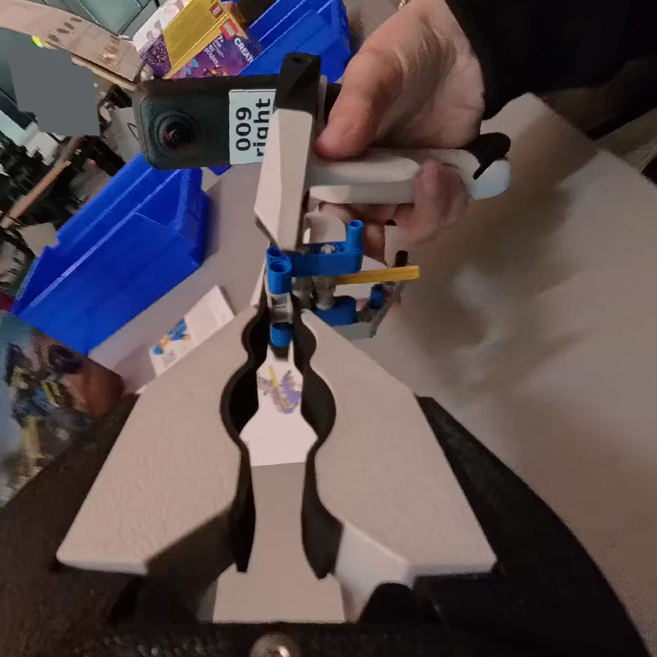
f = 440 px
Between point <244, 88> and point <433, 263>, the one more in the foreground is point <244, 88>.
distance from point <334, 59> to point <374, 127> is roughly 0.542 m
From where the picture was taken, point <324, 468> is about 0.078 m away.
In the comparison between point <374, 127> and point <479, 513>, the closer to the camera is point <479, 513>.
Point <334, 59> has a depth from the camera of 0.648 m.
Point <550, 313> appears at a camera distance of 0.248 m.
